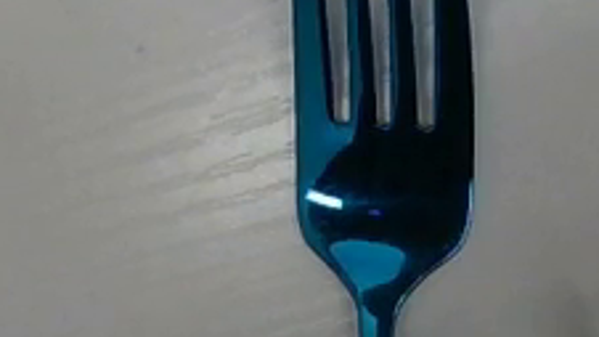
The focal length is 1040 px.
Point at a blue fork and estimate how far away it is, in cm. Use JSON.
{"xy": [385, 179], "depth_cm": 13.0}
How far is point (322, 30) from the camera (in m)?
0.126
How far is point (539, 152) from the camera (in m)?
0.132
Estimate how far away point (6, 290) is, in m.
0.146
